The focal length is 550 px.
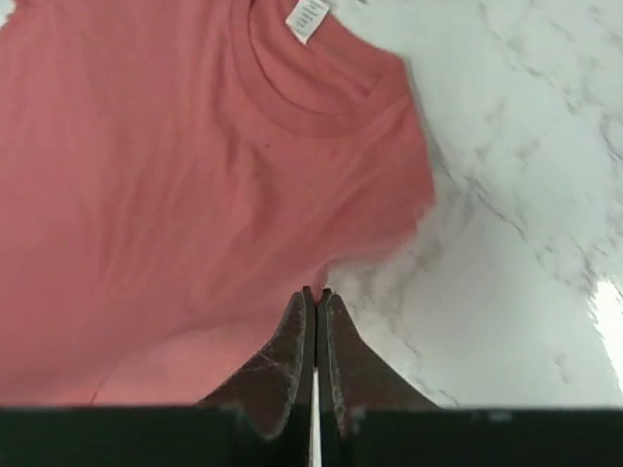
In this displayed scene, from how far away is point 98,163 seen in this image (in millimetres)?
495

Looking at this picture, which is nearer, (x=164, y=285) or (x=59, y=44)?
(x=164, y=285)

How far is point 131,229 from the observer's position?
474 millimetres

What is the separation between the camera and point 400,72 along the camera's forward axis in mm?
388

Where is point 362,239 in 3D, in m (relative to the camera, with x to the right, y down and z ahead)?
(0.036, 0.004, 0.386)

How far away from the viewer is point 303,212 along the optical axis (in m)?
0.40

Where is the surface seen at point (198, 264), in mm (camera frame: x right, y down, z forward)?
(-90, 24, 440)

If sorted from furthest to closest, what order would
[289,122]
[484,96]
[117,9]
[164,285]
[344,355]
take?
1. [117,9]
2. [164,285]
3. [289,122]
4. [484,96]
5. [344,355]

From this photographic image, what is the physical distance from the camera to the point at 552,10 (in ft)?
1.15

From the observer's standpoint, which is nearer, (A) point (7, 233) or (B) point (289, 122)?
(B) point (289, 122)

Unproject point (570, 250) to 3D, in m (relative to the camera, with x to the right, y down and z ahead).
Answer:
(0.161, 0.010, 0.337)

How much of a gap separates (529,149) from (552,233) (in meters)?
0.06

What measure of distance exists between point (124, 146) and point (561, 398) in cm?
39.6

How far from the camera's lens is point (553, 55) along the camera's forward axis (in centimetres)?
34.7

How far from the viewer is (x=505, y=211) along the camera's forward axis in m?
0.35

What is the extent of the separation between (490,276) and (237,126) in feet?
0.73

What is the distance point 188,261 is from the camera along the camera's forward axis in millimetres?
445

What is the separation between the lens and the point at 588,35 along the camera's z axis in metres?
0.34

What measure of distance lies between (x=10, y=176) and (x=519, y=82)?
18.72 inches

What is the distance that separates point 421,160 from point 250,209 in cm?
13.5

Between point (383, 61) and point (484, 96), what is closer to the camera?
point (484, 96)

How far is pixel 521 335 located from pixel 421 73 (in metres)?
0.19

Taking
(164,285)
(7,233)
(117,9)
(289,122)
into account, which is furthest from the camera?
(7,233)
